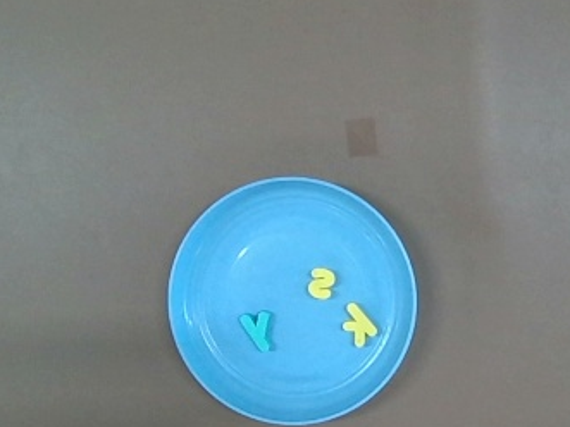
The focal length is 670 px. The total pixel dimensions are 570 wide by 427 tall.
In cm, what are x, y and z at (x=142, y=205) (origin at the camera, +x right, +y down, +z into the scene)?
(-11.6, -0.5, 57.5)

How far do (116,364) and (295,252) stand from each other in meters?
0.18

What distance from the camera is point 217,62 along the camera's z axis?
567mm

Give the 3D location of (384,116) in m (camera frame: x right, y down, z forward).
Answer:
(0.082, -0.078, 0.545)

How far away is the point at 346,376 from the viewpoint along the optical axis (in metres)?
0.54

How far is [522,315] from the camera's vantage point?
52.3cm

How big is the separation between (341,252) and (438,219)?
8.3cm

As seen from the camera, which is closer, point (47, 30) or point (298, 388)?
point (298, 388)

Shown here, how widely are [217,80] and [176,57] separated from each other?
0.04 metres

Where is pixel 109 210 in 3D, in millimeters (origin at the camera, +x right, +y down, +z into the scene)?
(-143, -1, 579)

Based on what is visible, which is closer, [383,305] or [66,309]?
[383,305]

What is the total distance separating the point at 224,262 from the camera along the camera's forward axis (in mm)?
554

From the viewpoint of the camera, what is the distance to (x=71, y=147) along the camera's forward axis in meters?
0.58

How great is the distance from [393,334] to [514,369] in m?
0.10

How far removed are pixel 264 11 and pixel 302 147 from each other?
11.3 centimetres

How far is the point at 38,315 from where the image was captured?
587 millimetres

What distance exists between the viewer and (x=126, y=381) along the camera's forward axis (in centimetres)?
57.4

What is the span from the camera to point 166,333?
0.57 meters

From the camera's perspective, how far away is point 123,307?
57.6 cm

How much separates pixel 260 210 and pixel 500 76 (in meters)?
0.22

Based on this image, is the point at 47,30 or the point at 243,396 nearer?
the point at 243,396
